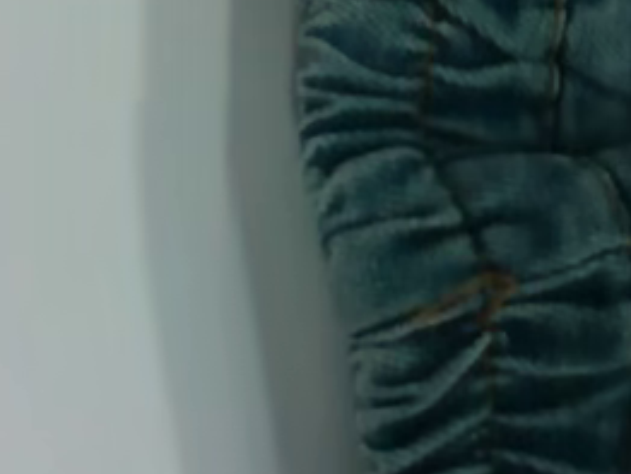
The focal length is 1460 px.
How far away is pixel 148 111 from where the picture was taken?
189mm

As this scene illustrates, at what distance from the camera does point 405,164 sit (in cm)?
20.0

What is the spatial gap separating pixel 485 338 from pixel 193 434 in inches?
1.66

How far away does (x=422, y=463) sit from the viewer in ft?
0.641

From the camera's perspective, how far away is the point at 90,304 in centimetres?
18.2

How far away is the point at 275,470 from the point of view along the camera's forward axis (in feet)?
0.625

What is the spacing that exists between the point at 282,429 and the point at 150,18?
0.186 feet

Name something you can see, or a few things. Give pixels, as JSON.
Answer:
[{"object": "wrinkled band", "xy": [475, 265]}]

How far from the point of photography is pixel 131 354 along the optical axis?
0.601 feet

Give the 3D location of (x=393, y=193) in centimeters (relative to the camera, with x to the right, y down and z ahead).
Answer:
(1.1, -0.6, 19.9)

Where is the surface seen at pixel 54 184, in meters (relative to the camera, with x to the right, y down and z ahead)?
(-0.032, -0.007, 0.182)

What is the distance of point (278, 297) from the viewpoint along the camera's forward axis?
19.5 centimetres

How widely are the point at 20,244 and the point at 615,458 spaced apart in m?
0.088

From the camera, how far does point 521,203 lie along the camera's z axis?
0.205 metres
